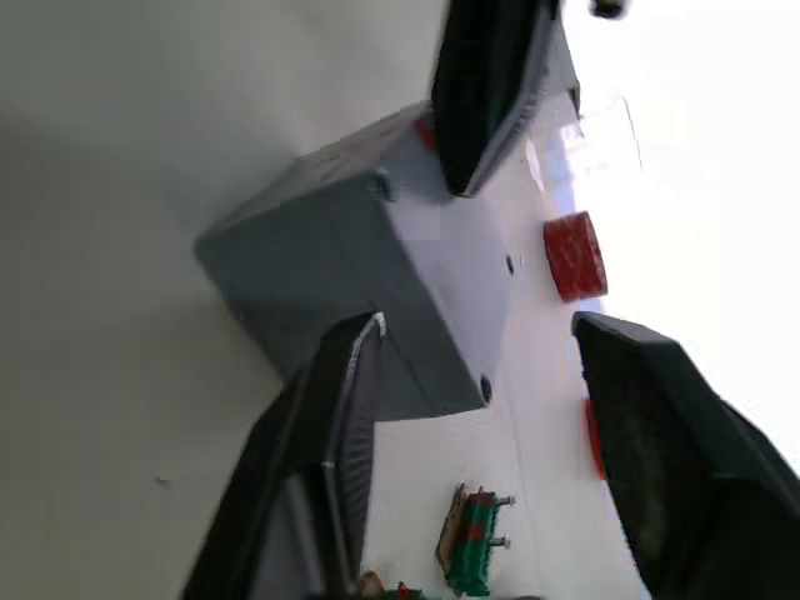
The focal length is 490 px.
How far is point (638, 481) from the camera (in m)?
0.071
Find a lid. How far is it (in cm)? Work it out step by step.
Location: (495, 43)
Opposite edges: (434, 82), (535, 103)
Size in the image = sqrt((535 - 434)^2 + (103 - 82)^2) = 103 px
True size ≈ 2.6 cm
Distance from the camera = focal length * true size / size in the image = 490 * 2.6 / 103 = 12.4 cm
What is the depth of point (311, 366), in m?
0.075
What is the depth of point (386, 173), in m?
0.101
